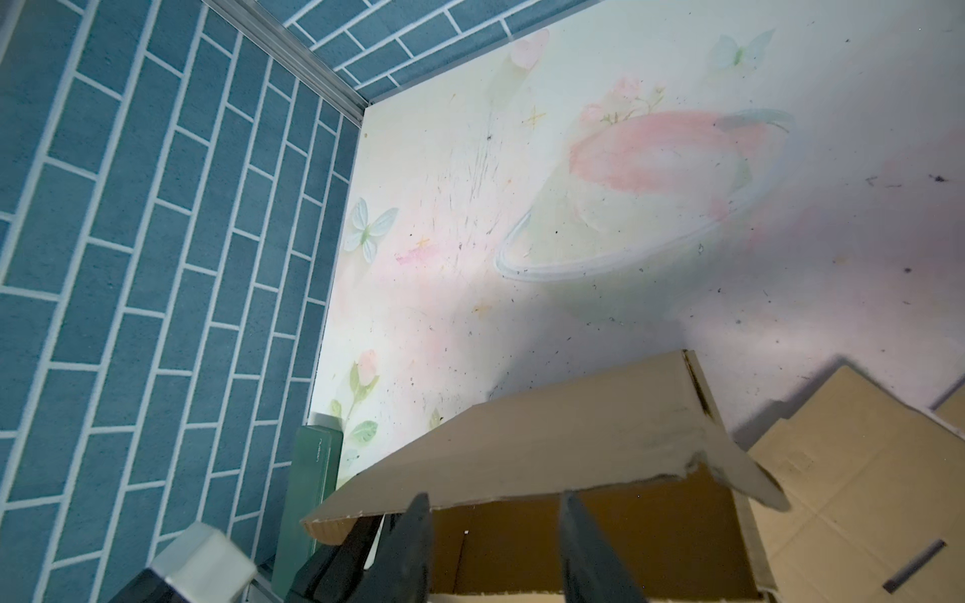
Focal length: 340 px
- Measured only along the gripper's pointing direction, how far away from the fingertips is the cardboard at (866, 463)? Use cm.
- 8.6cm.
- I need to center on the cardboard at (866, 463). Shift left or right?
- Right.
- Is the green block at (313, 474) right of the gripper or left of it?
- Left.
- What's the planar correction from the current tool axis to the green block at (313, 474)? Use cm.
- Left: 23.0cm / down: 28.7cm.
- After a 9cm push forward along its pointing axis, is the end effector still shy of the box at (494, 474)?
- No.
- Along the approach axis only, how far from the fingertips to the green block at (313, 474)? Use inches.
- 9.9in.
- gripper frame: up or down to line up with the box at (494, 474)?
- Down.
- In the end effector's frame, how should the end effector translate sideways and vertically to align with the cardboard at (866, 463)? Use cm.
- Right: 23.7cm / down: 8.4cm.
